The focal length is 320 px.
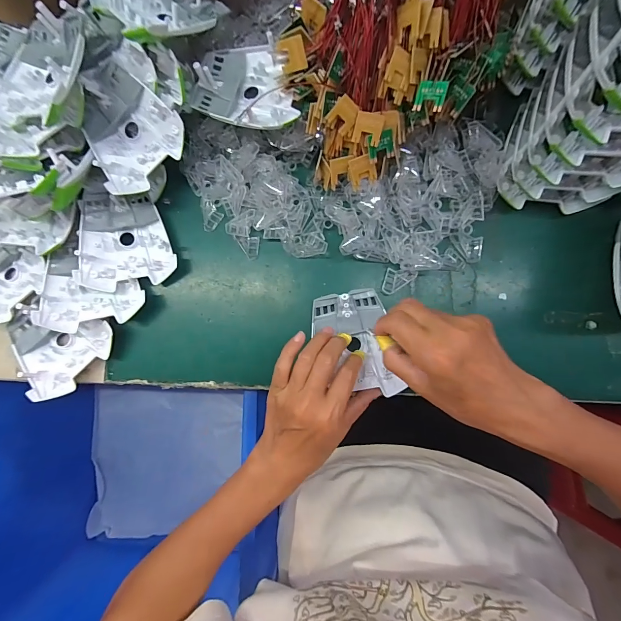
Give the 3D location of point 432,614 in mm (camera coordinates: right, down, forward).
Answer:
(90, 224, 246)

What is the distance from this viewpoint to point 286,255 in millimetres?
359

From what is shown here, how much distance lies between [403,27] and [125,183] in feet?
0.973

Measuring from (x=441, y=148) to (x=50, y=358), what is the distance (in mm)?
482

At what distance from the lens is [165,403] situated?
2.513 ft

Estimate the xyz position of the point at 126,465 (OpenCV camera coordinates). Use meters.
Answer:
(-0.447, 0.374, 0.774)

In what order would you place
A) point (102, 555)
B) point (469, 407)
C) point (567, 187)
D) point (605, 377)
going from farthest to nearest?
point (102, 555) > point (605, 377) > point (567, 187) > point (469, 407)

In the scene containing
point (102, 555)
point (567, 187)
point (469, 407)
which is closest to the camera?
point (469, 407)

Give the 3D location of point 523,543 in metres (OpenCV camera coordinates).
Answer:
(0.222, 0.242, 0.350)

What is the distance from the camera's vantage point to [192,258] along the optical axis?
37.6cm

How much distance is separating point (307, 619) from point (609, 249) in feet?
1.418

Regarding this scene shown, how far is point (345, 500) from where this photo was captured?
1.257 feet

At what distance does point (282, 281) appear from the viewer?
0.359 meters

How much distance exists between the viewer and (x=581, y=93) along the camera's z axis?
9.38 inches

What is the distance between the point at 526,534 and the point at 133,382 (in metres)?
0.461

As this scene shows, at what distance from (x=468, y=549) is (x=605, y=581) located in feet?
3.957

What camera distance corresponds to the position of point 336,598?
10.09 inches

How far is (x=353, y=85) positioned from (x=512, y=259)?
235mm

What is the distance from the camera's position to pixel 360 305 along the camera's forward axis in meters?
0.346

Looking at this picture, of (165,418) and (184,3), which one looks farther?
(165,418)

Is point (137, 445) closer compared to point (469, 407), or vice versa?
point (469, 407)

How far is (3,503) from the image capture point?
1.825 ft

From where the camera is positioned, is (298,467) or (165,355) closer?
(298,467)
